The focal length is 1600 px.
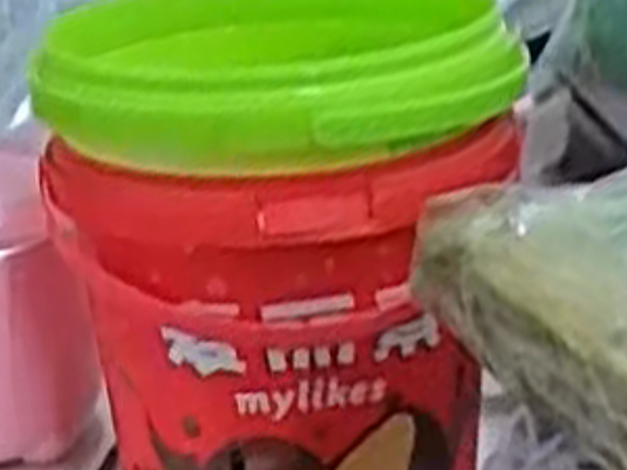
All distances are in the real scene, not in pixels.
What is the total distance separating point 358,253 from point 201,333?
47mm

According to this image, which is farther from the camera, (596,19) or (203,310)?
(596,19)

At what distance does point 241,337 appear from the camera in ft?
1.364

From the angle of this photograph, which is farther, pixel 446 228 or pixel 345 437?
pixel 345 437

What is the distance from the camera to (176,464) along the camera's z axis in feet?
1.464

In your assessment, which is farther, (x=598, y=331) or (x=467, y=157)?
(x=467, y=157)

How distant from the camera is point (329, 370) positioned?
42.3 cm

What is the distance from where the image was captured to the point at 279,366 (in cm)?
42.0

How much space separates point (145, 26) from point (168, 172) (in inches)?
3.47

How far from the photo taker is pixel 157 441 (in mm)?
451

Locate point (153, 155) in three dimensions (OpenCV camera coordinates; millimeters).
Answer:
(-41, -20, 404)

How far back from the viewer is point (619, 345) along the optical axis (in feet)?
0.905

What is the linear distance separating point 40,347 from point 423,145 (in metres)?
0.179

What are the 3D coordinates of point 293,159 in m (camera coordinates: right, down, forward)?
(-0.005, -0.019, 0.398)

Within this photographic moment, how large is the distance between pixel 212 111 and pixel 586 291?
5.37 inches

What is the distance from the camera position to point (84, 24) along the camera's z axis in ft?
1.522

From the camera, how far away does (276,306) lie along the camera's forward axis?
1.351 ft

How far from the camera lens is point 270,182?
1.309 ft

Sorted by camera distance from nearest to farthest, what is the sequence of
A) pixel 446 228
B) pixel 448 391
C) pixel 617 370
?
pixel 617 370 < pixel 446 228 < pixel 448 391

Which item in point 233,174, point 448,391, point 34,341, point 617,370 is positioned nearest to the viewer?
point 617,370

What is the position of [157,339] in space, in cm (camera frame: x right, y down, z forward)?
(-4.3, 2.9, 43.5)

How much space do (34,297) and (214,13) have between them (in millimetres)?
106

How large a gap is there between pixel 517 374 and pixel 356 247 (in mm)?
110
